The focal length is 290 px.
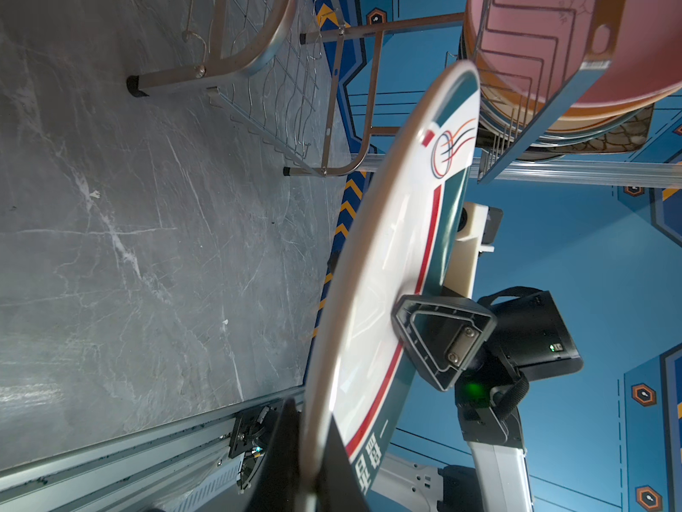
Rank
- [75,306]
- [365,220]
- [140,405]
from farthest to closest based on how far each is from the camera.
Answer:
[140,405], [75,306], [365,220]

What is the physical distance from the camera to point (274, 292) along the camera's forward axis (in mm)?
559

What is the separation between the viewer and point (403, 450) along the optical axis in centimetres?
80.0

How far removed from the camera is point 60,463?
0.216 metres

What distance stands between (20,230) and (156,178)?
11.7 centimetres

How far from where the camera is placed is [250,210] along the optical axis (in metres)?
0.438

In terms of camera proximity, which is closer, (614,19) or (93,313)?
(614,19)

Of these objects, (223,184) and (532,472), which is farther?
(532,472)

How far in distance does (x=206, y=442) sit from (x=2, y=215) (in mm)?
385

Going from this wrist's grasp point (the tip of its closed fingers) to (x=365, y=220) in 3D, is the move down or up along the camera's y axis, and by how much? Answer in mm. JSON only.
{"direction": "up", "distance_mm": 58}

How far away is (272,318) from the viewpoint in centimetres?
57.1

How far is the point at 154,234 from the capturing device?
273 millimetres

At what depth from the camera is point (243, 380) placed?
19.36 inches

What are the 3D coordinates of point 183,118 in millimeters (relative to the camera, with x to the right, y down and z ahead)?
(-169, -138, 288)

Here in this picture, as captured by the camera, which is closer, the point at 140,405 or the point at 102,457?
the point at 102,457

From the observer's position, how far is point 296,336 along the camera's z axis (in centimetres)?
71.4

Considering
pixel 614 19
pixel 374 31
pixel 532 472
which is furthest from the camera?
pixel 532 472

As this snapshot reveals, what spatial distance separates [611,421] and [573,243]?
0.411 meters

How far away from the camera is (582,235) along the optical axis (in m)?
0.886

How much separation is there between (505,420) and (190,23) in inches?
20.27

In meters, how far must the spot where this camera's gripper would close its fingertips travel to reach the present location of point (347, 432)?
0.047

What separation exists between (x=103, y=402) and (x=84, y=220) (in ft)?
0.530

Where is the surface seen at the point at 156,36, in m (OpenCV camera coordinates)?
(-0.172, -0.191, 0.245)

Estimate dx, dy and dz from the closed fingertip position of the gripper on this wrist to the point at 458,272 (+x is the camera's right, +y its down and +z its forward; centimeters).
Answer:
(10.8, -3.7, 15.9)

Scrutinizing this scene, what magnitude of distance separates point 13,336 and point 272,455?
0.772ft

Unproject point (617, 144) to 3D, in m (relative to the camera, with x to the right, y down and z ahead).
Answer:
(0.309, -0.119, 0.365)

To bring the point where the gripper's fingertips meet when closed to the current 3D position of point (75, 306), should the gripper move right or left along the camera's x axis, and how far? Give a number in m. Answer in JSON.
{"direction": "left", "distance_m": 0.204}
